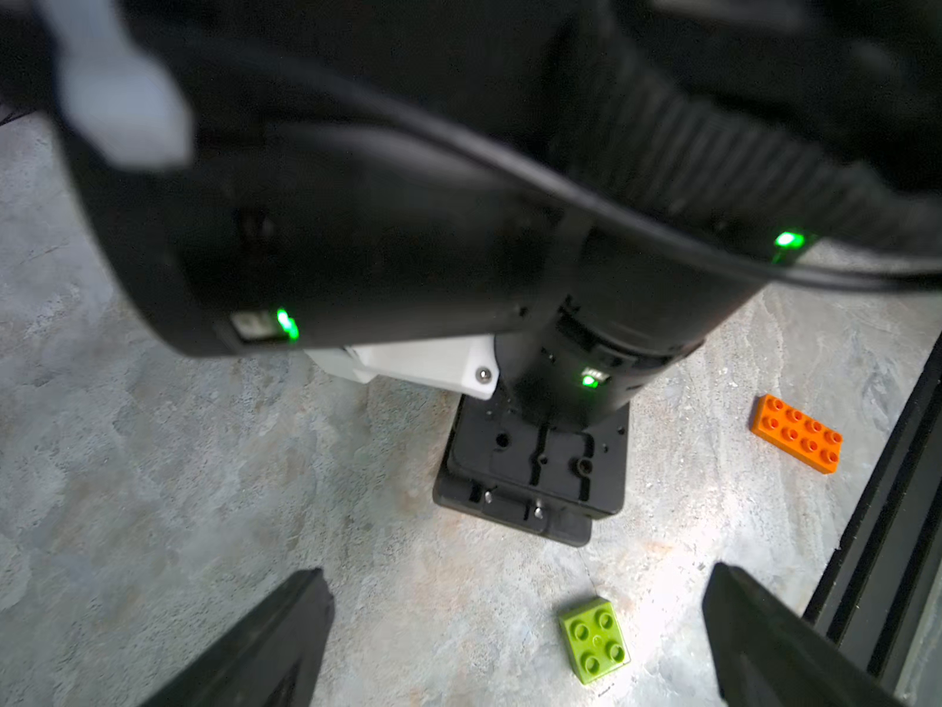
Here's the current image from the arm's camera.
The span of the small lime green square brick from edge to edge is 0.03m.
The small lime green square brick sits 0.24m from the camera.
